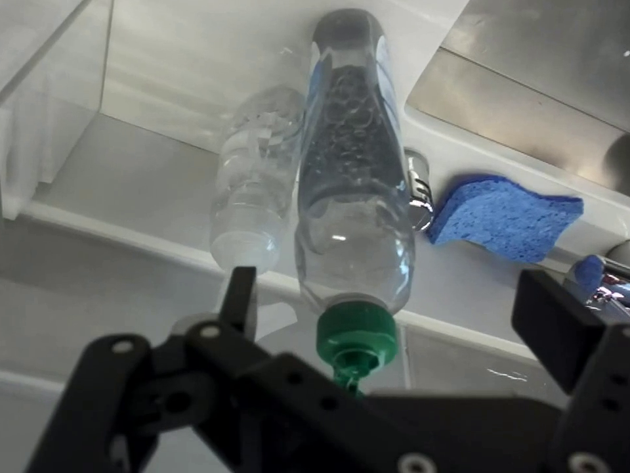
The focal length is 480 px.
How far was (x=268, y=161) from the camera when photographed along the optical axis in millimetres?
297

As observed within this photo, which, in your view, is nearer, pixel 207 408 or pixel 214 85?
pixel 207 408

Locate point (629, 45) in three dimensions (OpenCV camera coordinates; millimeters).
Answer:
(320, -195, 507)

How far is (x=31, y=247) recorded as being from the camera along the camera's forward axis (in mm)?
280

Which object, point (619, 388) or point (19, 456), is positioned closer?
point (619, 388)

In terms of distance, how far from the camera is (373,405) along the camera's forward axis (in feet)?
0.306

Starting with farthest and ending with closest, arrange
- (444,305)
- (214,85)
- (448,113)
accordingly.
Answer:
(448,113), (444,305), (214,85)

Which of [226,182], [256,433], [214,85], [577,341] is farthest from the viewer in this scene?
[214,85]

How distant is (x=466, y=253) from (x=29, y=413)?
1.152 feet

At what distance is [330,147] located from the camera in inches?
8.59

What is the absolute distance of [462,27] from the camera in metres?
0.494

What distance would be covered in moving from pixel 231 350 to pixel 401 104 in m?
0.289

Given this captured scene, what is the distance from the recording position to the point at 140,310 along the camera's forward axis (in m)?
0.289

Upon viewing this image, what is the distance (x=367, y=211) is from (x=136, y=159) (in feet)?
0.718

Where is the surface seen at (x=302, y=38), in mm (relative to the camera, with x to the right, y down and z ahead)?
(-9, -131, 319)

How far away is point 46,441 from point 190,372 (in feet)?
0.118

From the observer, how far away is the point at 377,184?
0.670 feet

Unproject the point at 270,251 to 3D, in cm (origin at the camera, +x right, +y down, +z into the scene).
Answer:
(-2.5, 0.9, 26.5)

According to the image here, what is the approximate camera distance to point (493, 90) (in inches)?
21.09

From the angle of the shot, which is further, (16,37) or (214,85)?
(214,85)

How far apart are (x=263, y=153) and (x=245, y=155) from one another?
12 mm

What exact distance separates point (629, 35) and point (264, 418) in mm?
572

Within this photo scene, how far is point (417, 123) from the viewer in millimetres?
366
